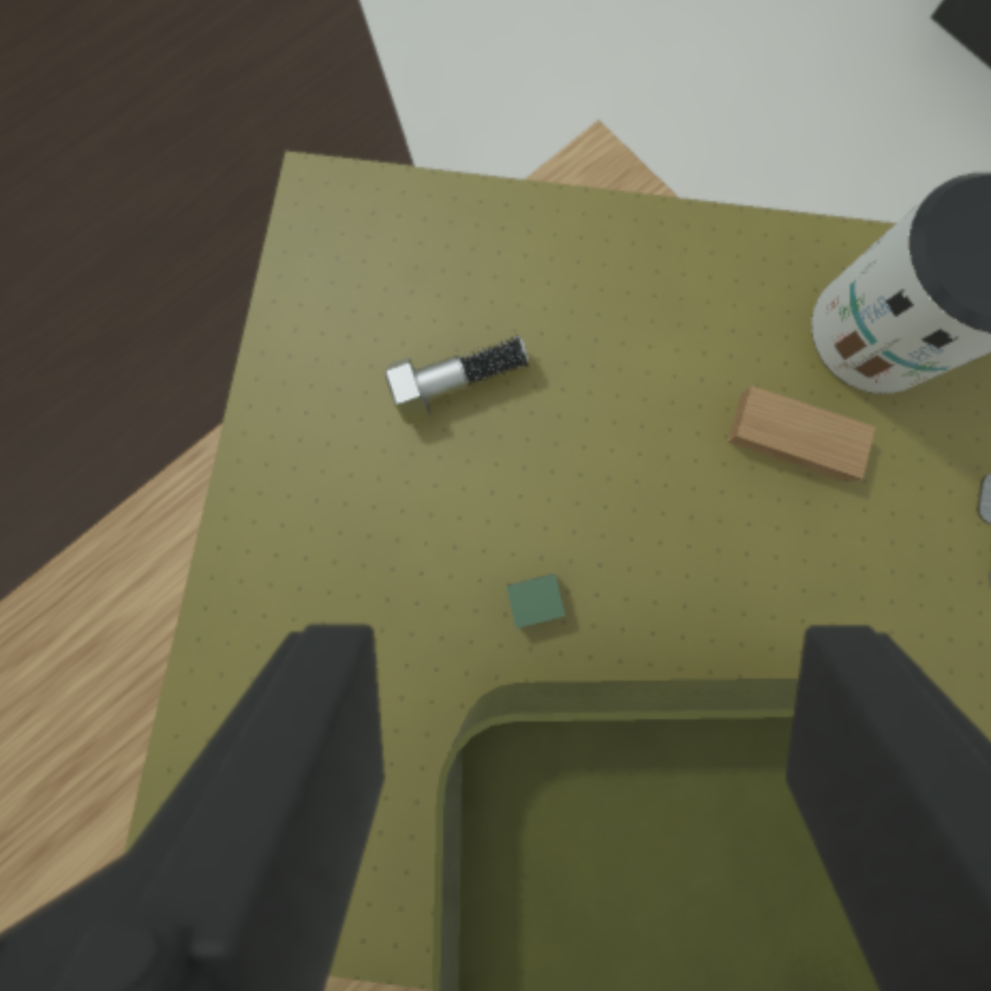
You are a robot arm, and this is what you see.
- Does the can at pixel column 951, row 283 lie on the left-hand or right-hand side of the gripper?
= right
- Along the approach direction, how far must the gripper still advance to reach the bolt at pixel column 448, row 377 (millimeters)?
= 263
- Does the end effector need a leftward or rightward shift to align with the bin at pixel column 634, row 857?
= right
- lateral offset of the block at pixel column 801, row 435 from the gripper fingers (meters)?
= right: 0.132
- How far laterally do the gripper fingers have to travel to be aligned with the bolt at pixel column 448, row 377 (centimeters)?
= left: 5.5
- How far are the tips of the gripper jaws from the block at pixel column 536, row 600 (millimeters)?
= 248
